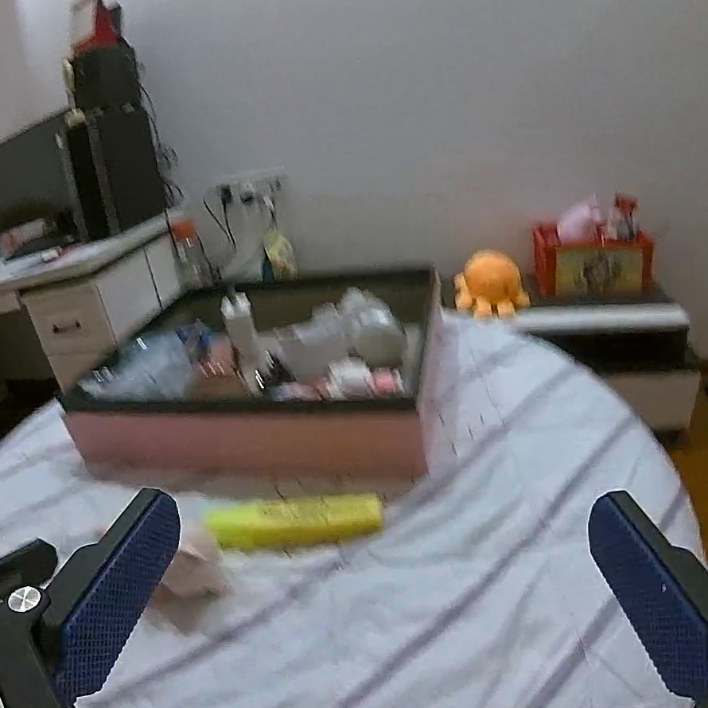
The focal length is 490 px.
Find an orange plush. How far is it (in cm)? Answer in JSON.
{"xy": [490, 286], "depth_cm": 116.4}
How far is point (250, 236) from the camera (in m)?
1.473
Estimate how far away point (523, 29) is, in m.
1.090
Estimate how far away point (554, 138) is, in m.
1.225
